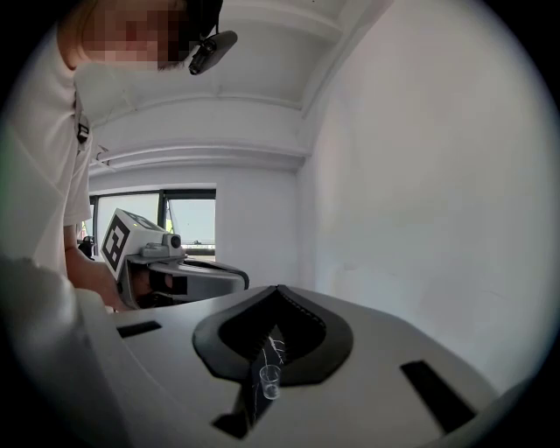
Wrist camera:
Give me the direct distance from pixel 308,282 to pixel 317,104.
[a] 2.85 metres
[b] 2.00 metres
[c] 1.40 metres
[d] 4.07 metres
b
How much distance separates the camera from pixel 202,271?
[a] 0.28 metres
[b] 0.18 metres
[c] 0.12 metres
c
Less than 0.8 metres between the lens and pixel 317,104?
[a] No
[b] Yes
a
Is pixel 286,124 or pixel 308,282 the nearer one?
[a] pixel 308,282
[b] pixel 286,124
a
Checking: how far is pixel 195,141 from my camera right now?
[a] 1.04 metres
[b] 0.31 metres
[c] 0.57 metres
a
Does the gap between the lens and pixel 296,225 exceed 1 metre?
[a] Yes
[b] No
a
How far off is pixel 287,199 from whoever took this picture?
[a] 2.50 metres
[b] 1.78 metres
b
